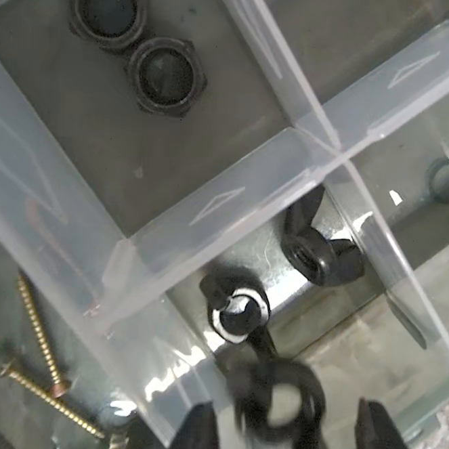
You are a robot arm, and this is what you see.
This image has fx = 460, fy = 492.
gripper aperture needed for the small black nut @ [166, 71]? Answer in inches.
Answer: 0.8
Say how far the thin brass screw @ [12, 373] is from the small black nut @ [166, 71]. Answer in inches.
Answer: 4.1
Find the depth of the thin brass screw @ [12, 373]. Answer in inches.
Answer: 5.8
